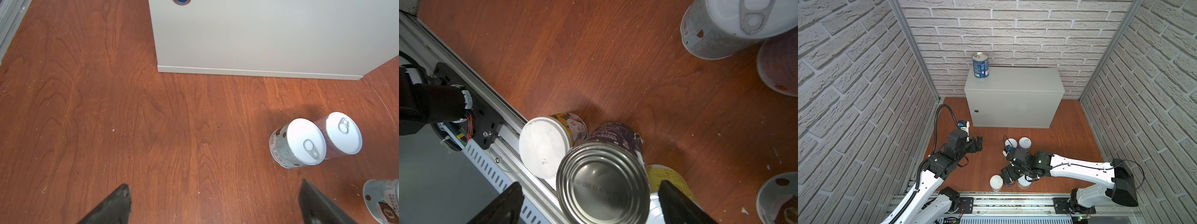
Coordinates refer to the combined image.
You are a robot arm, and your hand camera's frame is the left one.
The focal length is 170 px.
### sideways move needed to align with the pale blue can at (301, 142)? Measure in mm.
151 millimetres to the right

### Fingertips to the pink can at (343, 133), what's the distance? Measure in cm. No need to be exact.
Approx. 33 centimetres

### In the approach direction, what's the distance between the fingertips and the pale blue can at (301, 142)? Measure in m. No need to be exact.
Approx. 0.17 metres

